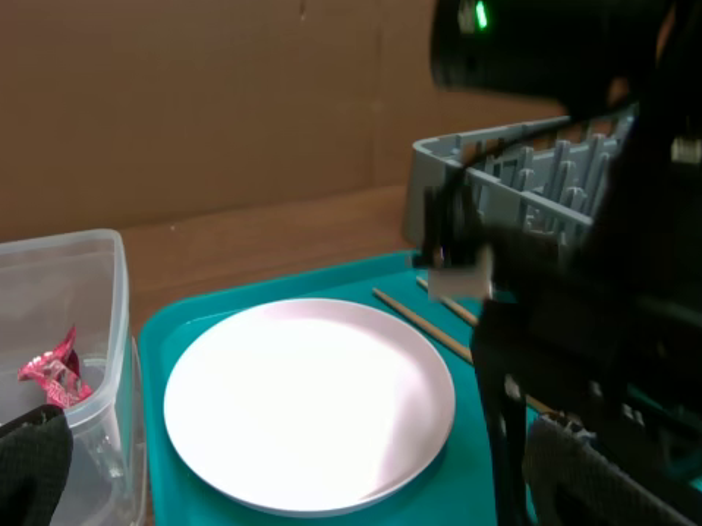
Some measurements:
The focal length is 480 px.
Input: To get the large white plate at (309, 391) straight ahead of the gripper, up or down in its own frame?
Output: Down.
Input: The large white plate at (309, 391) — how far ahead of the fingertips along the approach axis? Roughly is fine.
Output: Approximately 0.18 metres.
